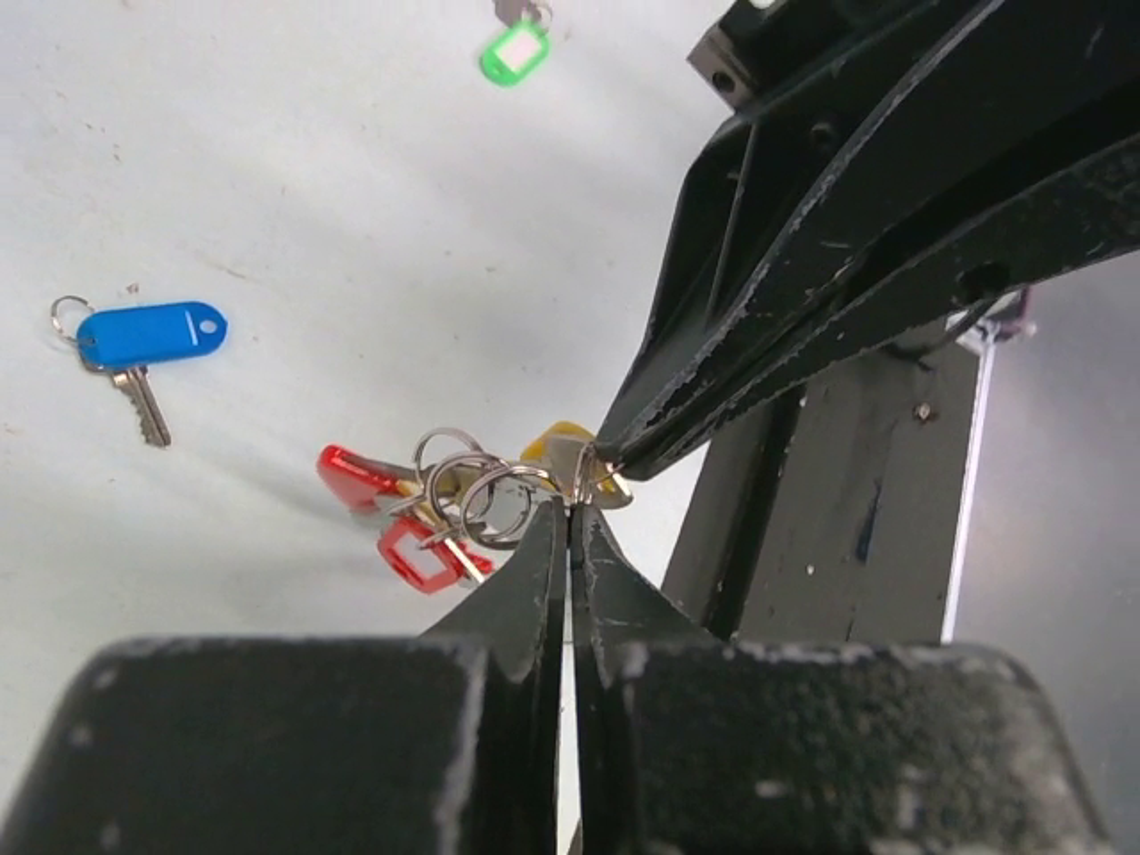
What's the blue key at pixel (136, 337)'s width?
0.022m

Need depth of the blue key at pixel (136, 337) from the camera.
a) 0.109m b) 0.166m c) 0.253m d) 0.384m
c)

